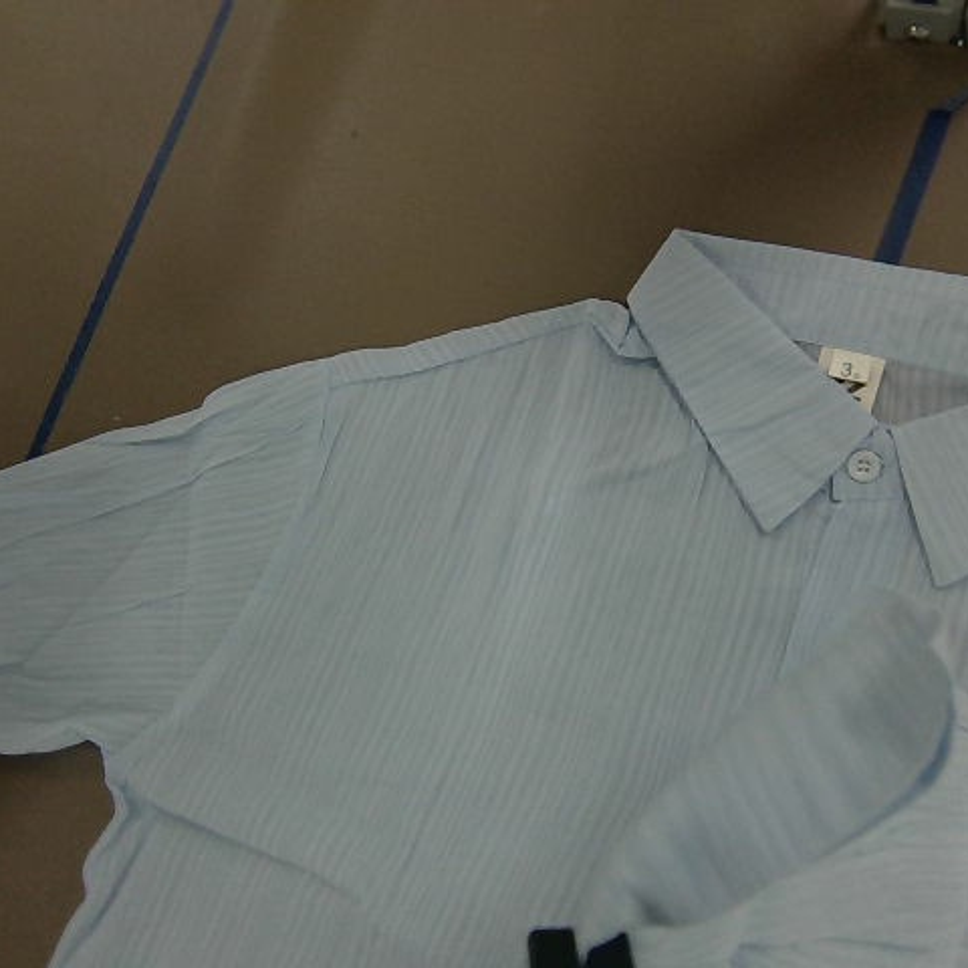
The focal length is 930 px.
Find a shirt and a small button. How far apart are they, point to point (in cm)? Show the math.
Shirt: at (390, 624), depth ≈ 42.3 cm
Small button: at (866, 464), depth ≈ 36.9 cm
Difference in the image plane ≈ 20.7 cm
Depth difference = 42.3 − 36.9 = 5.4 cm
Straight-line distance = √(difference in the image plane² + depth difference²) = √(20.7² + 5.4²) = 21.4 cm
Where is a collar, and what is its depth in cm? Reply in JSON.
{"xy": [722, 307], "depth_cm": 39.9}
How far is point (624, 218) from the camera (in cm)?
43.1
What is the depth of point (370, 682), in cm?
41.9
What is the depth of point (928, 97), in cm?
39.4
